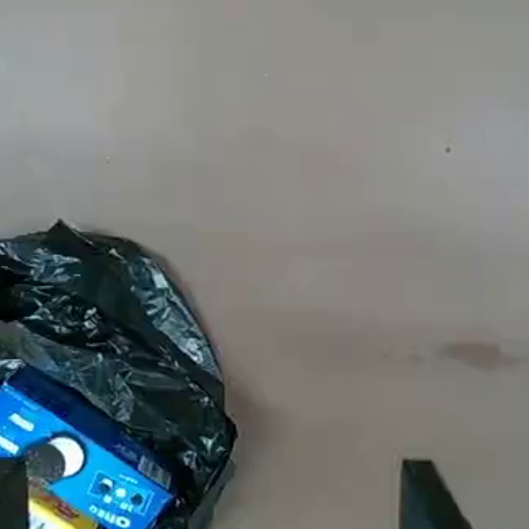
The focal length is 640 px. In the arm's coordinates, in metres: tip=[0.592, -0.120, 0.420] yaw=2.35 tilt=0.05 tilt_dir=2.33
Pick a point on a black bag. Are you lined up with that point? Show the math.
Black bag: pixel (102, 304)
Where the gripper would land: (227, 260)
Error right in the image ~ -0.097 m
Error up in the image ~ -0.024 m
Image right, in the arm's axes = (cos(yaw), sin(yaw)) = (cos(2.35), sin(2.35)) = (-0.703, 0.711)
Image up, in the arm's axes = (-sin(yaw), cos(yaw)) = (-0.711, -0.703)
Move = error right * image right + error up * image up = -0.097 * (-0.703, 0.711) + (-0.024) * (-0.711, -0.703) = (0.085, -0.052) m
Goal = tip + move = (0.592, -0.120) + (0.085, -0.052) = (0.677, -0.172) m
Distance to move = sqrt(0.085**2 + (-0.052)**2) = 0.100 m
Lined up (within 0.02 m)? 0.100 >= 0.02, so no
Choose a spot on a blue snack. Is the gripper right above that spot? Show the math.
Blue snack: pixel (79, 459)
Where the gripper would land: (227, 260)
Error right in the image ~ -0.129 m
Error up in the image ~ -0.165 m
Image right, in the arm's axes = (cos(yaw), sin(yaw)) = (cos(2.35), sin(2.35)) = (-0.703, 0.711)
Image up, in the arm's axes = (-sin(yaw), cos(yaw)) = (-0.711, -0.703)
Move = error right * image right + error up * image up = -0.129 * (-0.703, 0.711) + (-0.165) * (-0.711, -0.703) = (0.208, 0.024) m
Goal = tip + move = (0.592, -0.120) + (0.208, 0.024) = (0.800, -0.096) m
Distance to move = sqrt(0.208**2 + 0.024**2) = 0.209 m
Lined up (within 0.02 m)? 0.209 >= 0.02, so no
